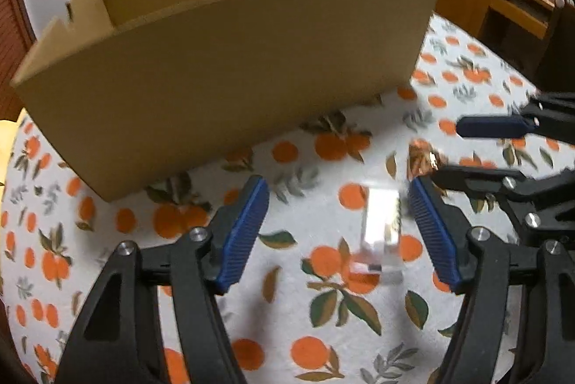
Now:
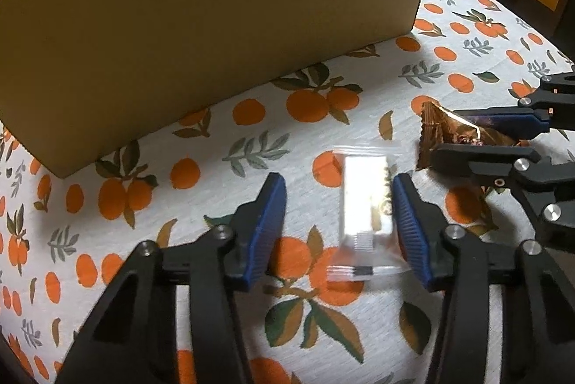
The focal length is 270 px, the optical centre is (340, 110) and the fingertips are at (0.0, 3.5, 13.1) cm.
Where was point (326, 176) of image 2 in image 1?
[349, 201]
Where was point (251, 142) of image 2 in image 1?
[290, 176]
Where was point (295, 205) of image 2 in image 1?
[327, 223]
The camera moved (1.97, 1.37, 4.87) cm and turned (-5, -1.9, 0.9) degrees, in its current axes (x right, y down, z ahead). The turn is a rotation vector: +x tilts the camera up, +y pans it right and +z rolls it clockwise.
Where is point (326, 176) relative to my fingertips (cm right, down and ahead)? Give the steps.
Same point in image 1: (349, 201)
Lens distortion: small
With the camera's turn undone = (349, 201) rotated by (5, 1.9, -0.9) degrees = (359, 175)
Disparity in x = 359 - 326 = 33 px
Pixels from centre = 359 - 340 = 19 px
Depth = (focal length * move right - pixels from centre * move ahead) / disparity = (270 * 1.97 - 19 * 4.87) / 33 = (531.9 - 92.53) / 33 = 439.37 / 33 = 13.3 cm
Right of the camera = (x - centre x) * depth / focal length = (326 - 340) * 13.3 / 270 = -0.7 cm
Down from the camera = (y - centre y) * depth / focal length = (176 - 110) * 13.3 / 270 = 3.3 cm
From the fingertips = (right, down, depth) - fingertips = (-0.7, 3.3, 13.3) - (0.0, 3.5, 13.1) = (-0.7, -0.2, 0.2) cm
If I closed now, would that point be between the fingertips? yes
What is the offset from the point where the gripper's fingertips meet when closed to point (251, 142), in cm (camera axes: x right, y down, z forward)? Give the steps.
Same point in image 1: (290, 176)
Lens distortion: small
With the camera's turn undone = (290, 176) rotated by (5, 1.9, -0.9) degrees = (301, 152)
Disparity in x = 301 - 251 = 50 px
Pixels from centre = 301 - 340 = -39 px
Depth = (focal length * move right - pixels from centre * move ahead) / disparity = (270 * 1.97 - (-39) * 4.87) / 50 = (531.9 - (-189.93)) / 50 = 721.83 / 50 = 14.4 cm
Right of the camera: about -5.0 cm
Down from the camera: about 1.8 cm
From the fingertips = (right, down, depth) - fingertips = (-5.0, 1.8, 14.4) - (0.0, 3.5, 13.1) = (-5.0, -1.7, 1.3) cm
If I closed now, would that point be between the fingertips? no
